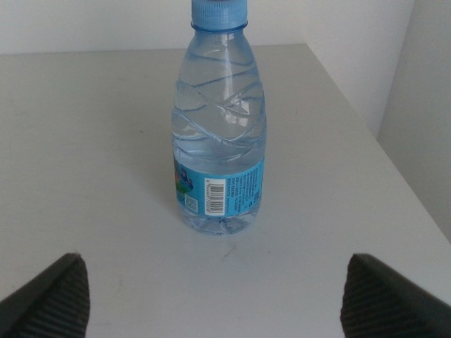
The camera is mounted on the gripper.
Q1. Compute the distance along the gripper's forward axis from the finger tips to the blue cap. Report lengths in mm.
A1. 145 millimetres

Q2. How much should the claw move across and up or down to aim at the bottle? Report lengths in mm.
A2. right by 7 millimetres, up by 11 millimetres

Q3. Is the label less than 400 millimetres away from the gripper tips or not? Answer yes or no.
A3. yes

